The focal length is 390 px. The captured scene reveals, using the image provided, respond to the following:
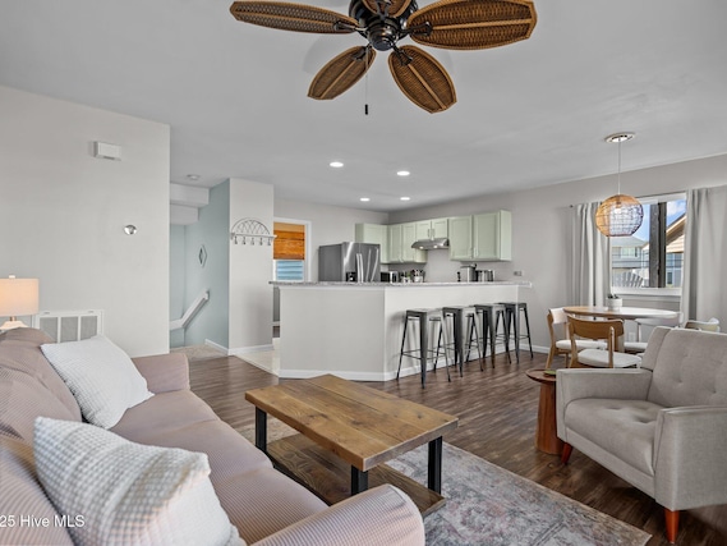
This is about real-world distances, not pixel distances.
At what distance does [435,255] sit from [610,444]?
5.87 meters

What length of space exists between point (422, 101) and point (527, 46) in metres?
0.76

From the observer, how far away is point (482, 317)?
215 inches

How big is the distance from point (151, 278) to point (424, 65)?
119 inches

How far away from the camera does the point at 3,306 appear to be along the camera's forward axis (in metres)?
2.50

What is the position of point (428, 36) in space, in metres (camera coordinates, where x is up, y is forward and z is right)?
(1.01, 1.64, 0.28)

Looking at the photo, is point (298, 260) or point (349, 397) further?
point (298, 260)

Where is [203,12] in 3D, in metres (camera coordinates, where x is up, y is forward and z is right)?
(1.37, 2.05, -0.83)

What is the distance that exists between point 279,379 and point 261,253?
2.23 meters

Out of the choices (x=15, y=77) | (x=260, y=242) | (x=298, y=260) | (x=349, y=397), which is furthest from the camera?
(x=298, y=260)

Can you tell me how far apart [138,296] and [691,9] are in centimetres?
433

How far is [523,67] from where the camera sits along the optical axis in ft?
8.16

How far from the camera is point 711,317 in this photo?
420cm

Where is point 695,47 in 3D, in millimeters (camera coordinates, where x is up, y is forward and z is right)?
(1345, 2236, 1990)

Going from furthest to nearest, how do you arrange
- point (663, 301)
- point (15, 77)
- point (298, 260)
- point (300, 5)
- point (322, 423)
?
point (298, 260), point (663, 301), point (15, 77), point (322, 423), point (300, 5)

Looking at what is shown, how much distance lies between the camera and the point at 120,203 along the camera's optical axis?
11.3 ft

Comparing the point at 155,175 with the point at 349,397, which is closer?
the point at 349,397

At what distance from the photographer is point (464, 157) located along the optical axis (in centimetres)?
448

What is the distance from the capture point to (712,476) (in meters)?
1.67

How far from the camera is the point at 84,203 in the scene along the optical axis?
3285 millimetres

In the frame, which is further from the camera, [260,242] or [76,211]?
[260,242]

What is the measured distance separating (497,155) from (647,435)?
3.34m

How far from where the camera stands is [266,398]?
2.16 m
